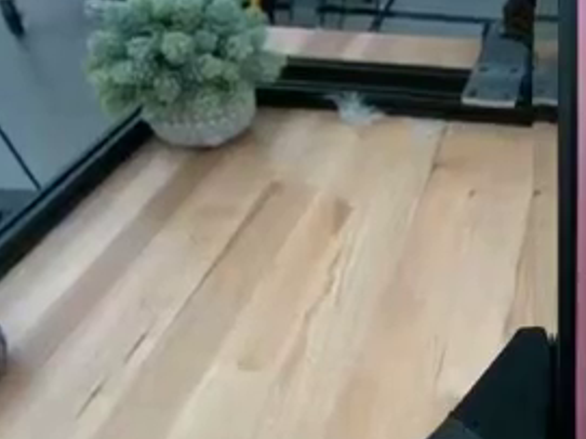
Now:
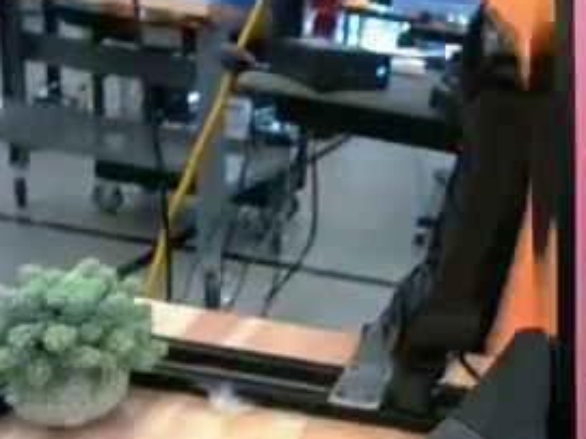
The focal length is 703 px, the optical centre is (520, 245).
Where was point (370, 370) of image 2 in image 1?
[500, 70]
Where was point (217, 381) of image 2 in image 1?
[343, 92]
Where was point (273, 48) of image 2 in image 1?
out of view
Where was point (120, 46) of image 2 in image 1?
out of view
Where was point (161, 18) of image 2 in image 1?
out of view
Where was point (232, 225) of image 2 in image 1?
out of view
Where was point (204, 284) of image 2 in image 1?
hidden
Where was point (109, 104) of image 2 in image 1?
out of view
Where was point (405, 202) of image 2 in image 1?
out of view
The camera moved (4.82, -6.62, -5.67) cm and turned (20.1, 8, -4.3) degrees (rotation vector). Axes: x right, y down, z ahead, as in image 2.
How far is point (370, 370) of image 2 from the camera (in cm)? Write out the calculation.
Same point in image 1: (500, 70)
Lens distortion: small
Without the rotation = (500, 70) rotated by (-20.1, -8, 4.3) degrees = (405, 315)
Shift in y = 315 - 370 = -55 px
Pixels from centre = 315 - 245 = 70 px
Depth = (focal length * move down - pixels from centre * move ahead) / shift = (703 * (-6.62) - 70 * (-5.67)) / (-55) = (-4653.86 - (-396.9)) / (-55) = -4256.96 / (-55) = 77.4 cm
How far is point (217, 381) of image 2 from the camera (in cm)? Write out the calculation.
Same point in image 1: (343, 92)
Lens distortion: small
Without the rotation = (343, 92) rotated by (-20.1, -8, 4.3) degrees = (241, 323)
Shift in y = 323 - 381 = -58 px
Pixels from centre = 323 - 245 = 78 px
Depth = (focal length * move down - pixels from centre * move ahead) / shift = (703 * (-6.62) - 78 * (-5.67)) / (-58) = (-4653.86 - (-442.26)) / (-58) = -4211.6 / (-58) = 72.6 cm
